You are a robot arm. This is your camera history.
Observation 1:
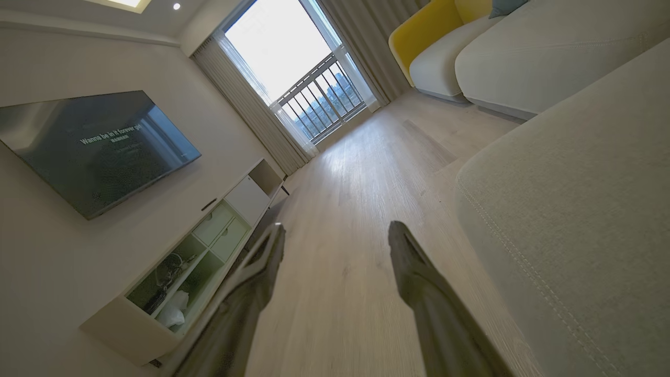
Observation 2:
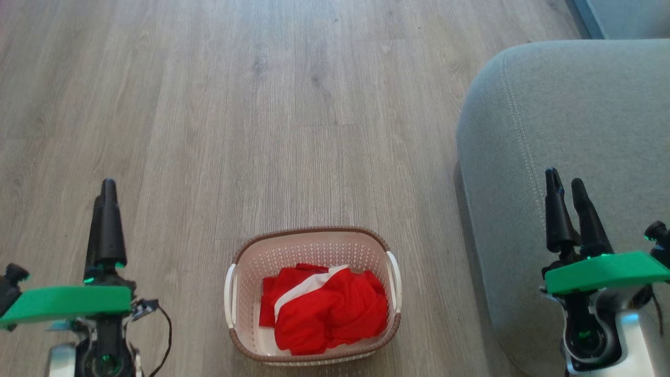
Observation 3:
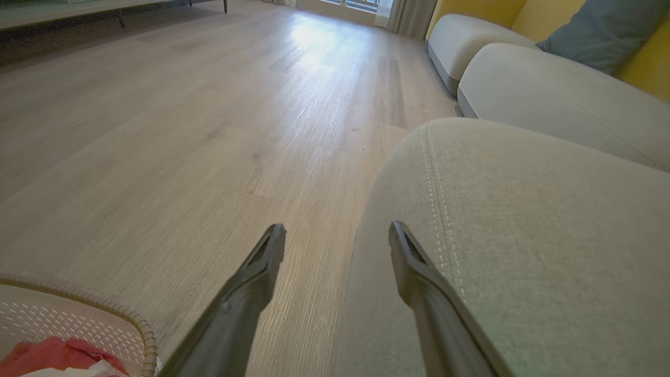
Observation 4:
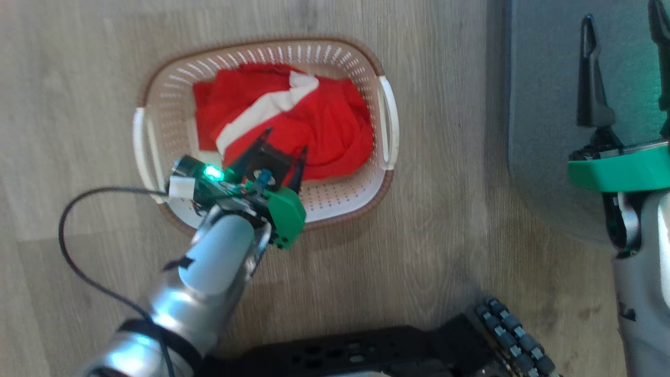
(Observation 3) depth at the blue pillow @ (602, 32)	1.0 m
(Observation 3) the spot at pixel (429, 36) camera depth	2.3 m
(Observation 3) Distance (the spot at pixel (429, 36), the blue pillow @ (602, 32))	1.5 m
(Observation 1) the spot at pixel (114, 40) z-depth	2.4 m
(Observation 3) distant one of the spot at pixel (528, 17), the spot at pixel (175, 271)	The spot at pixel (528, 17)
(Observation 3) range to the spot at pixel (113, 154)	0.7 m
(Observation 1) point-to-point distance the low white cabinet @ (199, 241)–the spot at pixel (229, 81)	2.7 m
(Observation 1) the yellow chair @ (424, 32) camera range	2.4 m
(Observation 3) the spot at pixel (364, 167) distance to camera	0.8 m
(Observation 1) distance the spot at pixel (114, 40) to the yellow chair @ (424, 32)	2.9 m
